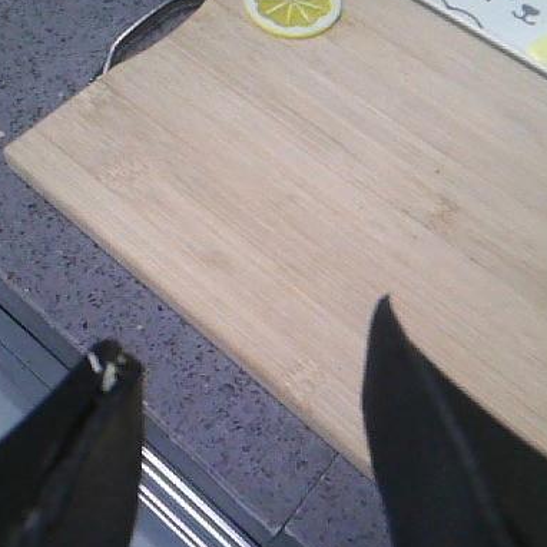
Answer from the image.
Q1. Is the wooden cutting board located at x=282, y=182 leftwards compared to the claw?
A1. no

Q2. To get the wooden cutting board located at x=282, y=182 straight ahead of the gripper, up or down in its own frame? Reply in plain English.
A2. For pointing at the wooden cutting board located at x=282, y=182, the required vertical shift in the gripper frame is down.

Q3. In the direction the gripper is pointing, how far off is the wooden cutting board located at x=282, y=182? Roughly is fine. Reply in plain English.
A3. Along the gripper's pointing direction, the wooden cutting board located at x=282, y=182 lies ahead of the fingertips by 9 inches.

